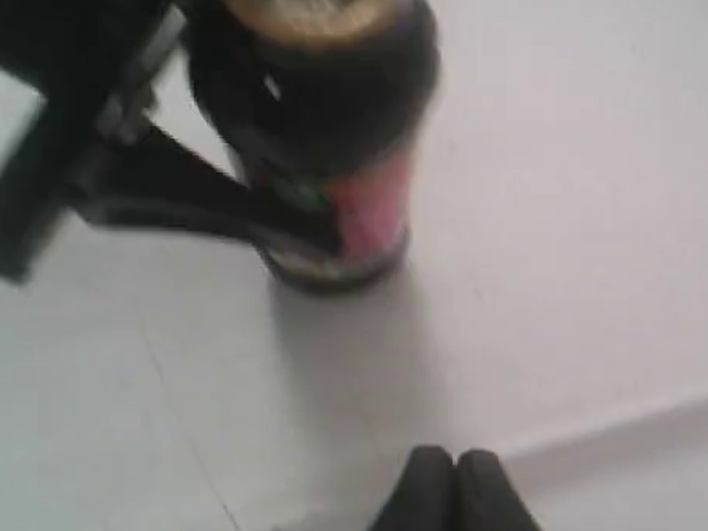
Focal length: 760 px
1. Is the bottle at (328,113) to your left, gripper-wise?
yes
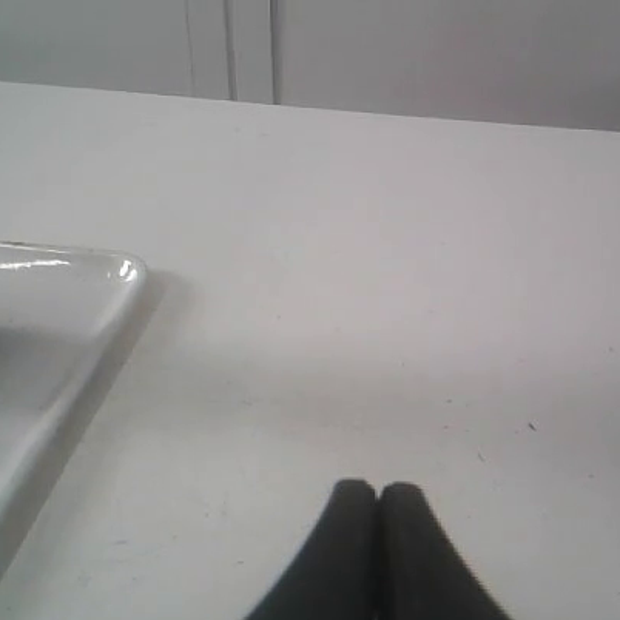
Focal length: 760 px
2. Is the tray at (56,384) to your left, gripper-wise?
yes
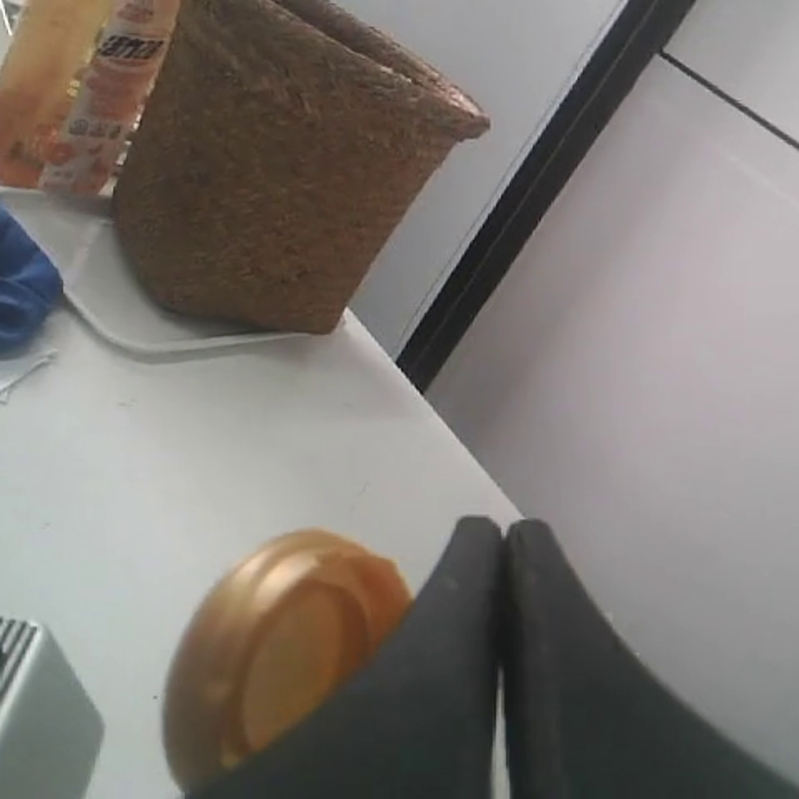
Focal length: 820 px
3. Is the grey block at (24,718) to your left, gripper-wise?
yes
